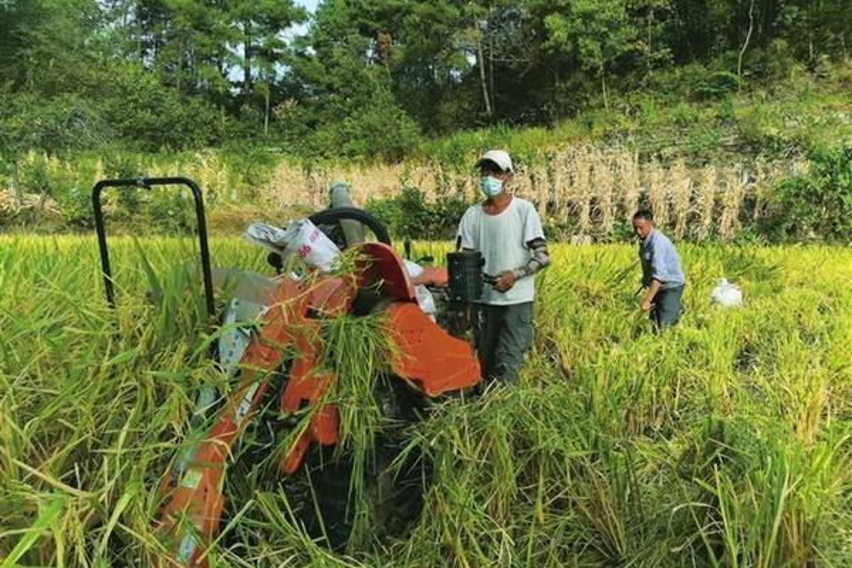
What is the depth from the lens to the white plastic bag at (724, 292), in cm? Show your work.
Edges: (710, 294), (742, 294)
True size across the line of sight ≈ 24.8 cm
Size in pixels = 742 - 710 = 32 px
Focal length ≈ 710 px
Distance = focal length × true size / size in pixels = 710 × 24.8 / 32 = 550.2 cm
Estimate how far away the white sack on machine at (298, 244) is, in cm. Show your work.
Edges: (250, 224), (333, 266)
True size across the line of sight ≈ 30.1 cm
Size in pixels = √((333 - 250)² + (266 - 224)²) = 93 px
Distance = focal length × true size / size in pixels = 710 × 30.1 / 93 = 229.8 cm
